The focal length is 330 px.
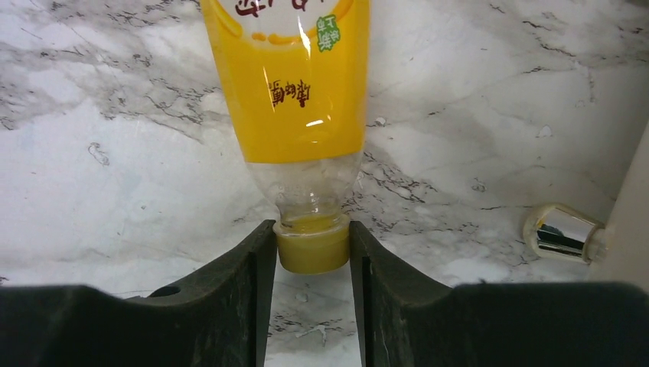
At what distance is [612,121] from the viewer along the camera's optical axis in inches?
6.28

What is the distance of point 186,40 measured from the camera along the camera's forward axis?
0.495ft

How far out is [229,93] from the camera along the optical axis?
11.3cm

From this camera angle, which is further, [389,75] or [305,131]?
[389,75]

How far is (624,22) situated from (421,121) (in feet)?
0.350

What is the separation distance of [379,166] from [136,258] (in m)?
0.126

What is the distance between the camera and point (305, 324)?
16.5 cm

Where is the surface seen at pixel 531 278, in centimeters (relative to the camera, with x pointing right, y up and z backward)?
(10.3, -4.7, -16.6)

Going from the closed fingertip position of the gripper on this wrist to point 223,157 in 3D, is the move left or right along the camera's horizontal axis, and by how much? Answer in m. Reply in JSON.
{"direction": "left", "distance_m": 0.042}

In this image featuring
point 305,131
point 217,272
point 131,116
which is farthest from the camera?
point 131,116

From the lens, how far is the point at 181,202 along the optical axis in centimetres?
15.8

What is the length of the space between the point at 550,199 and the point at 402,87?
0.092 m

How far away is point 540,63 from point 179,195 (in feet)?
0.601

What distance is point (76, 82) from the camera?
0.151 m

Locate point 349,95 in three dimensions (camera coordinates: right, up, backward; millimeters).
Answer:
(7, 30, -108)

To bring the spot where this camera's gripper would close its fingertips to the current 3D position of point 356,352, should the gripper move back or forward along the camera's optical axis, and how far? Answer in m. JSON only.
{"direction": "forward", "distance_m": 0.018}

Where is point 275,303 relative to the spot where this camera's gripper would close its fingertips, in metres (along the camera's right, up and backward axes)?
(-0.018, -0.040, -0.015)

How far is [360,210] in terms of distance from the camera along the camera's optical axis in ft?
0.526

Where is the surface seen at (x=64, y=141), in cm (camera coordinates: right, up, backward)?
(-12.3, 2.1, -15.4)

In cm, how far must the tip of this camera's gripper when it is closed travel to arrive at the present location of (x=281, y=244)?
2.4

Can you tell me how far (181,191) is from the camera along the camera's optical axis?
0.157m

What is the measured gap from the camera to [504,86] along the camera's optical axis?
0.157 m

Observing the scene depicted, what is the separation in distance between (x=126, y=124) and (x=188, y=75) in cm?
3.7

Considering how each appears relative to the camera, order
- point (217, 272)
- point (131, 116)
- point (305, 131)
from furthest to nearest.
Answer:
point (131, 116)
point (305, 131)
point (217, 272)

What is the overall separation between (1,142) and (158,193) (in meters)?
0.075

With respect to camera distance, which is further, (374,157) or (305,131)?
(374,157)

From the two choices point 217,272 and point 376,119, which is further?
point 376,119
